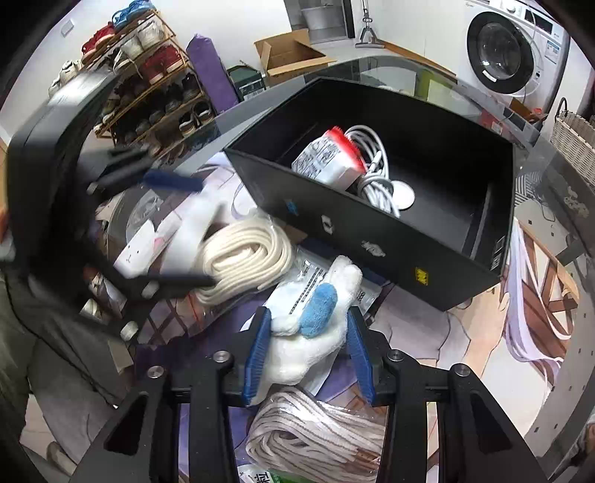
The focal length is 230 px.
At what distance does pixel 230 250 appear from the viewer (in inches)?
6.31

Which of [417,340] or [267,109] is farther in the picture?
[267,109]

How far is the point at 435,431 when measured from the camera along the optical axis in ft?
0.334

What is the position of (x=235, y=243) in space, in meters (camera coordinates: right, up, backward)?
(-0.053, 0.010, -0.160)

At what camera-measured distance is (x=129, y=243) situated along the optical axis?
0.217 metres

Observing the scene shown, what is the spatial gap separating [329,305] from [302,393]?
58mm

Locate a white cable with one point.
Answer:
[376, 178]

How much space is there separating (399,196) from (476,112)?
1.066 feet

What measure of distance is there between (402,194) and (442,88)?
0.379 meters

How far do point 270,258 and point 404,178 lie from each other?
5.20 inches

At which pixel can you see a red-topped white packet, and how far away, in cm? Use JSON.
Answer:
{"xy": [327, 160], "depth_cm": 14.7}

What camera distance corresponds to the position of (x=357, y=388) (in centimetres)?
12.7

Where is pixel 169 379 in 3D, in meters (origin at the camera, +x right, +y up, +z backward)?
(-0.052, -0.045, -0.065)

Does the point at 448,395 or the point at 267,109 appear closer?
the point at 448,395

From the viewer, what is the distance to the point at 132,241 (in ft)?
0.715

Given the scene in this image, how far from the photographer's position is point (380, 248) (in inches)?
4.72

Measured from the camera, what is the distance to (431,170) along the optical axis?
17.0cm

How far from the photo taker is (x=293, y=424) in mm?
103

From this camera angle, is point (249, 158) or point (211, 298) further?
point (211, 298)
